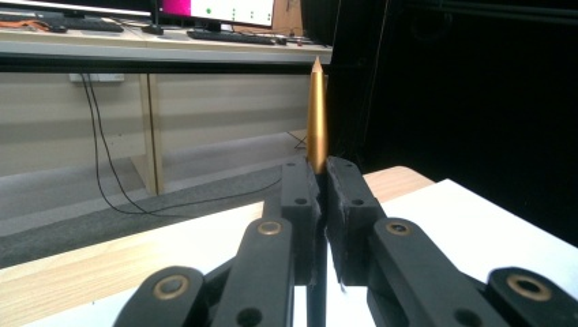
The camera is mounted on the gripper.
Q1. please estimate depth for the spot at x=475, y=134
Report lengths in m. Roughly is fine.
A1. 1.20 m

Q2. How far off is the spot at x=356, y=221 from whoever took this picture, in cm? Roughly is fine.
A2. 8 cm

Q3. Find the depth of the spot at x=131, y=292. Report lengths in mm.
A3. 277 mm

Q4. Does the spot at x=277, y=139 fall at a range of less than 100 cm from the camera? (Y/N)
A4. N

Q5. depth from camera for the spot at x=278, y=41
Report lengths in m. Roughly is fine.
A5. 1.72 m

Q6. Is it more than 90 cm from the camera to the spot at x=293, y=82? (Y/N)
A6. Y

